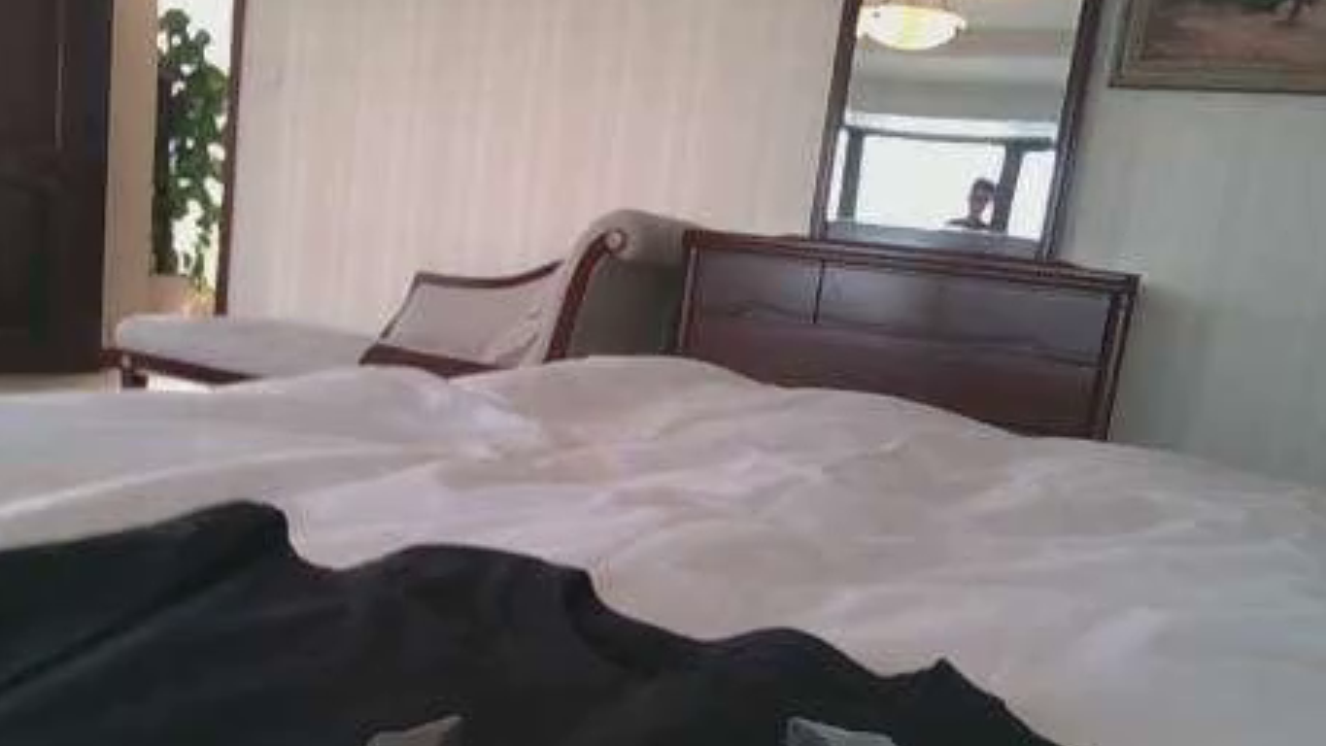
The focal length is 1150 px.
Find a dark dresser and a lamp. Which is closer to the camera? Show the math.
Dark dresser: pixel (1012, 342), depth ≈ 278.5 cm
Lamp: pixel (901, 21), depth ≈ 321.1 cm
Compare the depths: 278.5 < 321.1
Answer: dark dresser
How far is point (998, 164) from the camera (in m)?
3.16
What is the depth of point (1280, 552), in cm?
79.0
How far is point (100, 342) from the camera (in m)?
4.94
